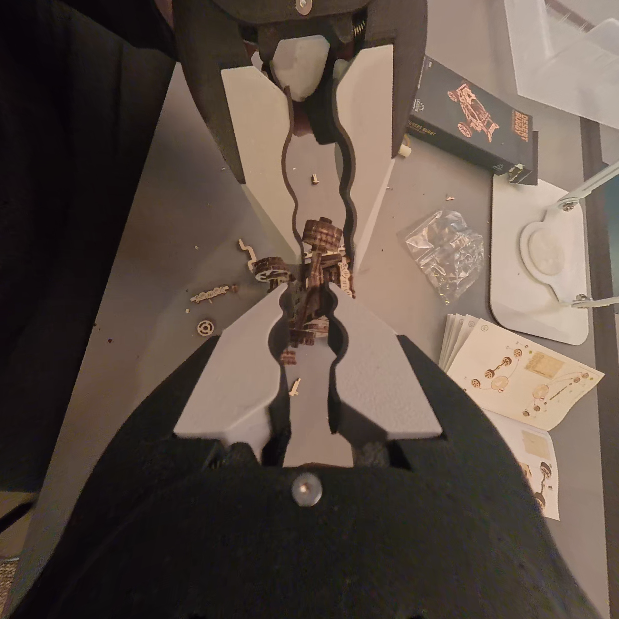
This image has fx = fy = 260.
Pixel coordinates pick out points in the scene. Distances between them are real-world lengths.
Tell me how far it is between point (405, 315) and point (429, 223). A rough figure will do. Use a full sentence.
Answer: Taking depth into account, point (405, 315) and point (429, 223) are 11 centimetres apart.
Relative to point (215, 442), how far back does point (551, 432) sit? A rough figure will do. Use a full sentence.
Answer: The difference in camera distance, point (551, 432) minus point (215, 442), is 25 centimetres.
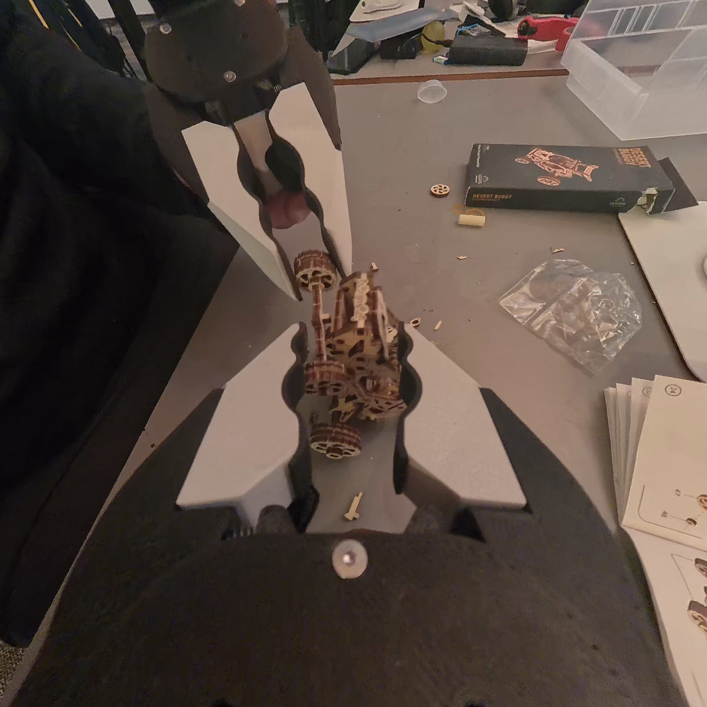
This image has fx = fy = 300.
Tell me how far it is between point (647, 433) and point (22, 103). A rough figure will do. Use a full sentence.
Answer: Taking depth into account, point (647, 433) and point (22, 103) are 51 centimetres apart.
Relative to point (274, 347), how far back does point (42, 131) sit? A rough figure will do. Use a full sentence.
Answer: The difference in camera distance, point (42, 131) minus point (274, 347), is 14 centimetres.
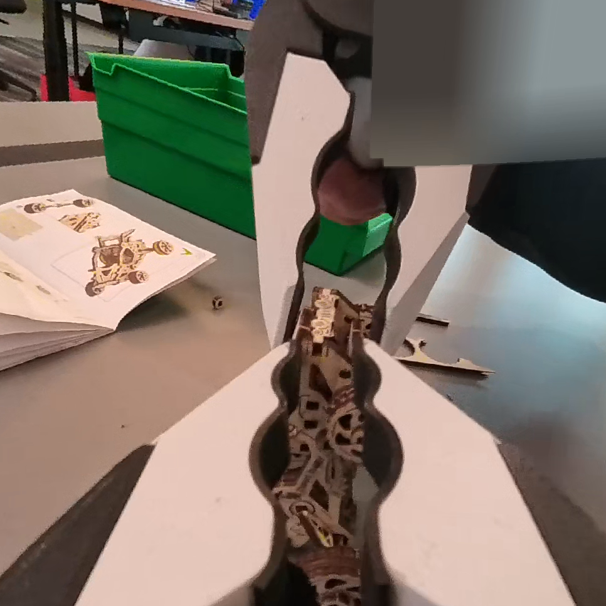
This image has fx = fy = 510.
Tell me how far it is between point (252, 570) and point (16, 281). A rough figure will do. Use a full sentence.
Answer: Taking depth into account, point (252, 570) and point (16, 281) are 27 centimetres apart.
